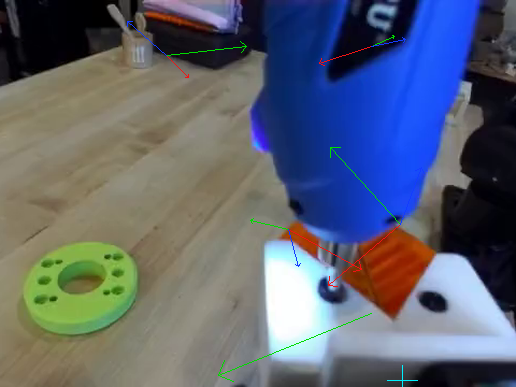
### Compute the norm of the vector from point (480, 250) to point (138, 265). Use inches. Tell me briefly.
approx 14.1 inches

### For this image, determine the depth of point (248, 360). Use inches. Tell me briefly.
I'd say 11.8 inches.

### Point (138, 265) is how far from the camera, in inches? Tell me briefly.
About 14.1 inches from the camera.

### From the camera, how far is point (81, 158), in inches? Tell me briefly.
Approximately 19.1 inches.

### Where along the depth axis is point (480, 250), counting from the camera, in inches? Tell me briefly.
Roughly 16.9 inches from the viewpoint.

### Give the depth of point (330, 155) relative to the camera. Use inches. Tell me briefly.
3.1 inches or so.

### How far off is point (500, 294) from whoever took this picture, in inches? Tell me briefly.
15.6 inches or so.

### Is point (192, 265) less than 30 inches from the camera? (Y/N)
Y.

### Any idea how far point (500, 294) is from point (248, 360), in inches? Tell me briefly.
Looks like 10.5 inches.

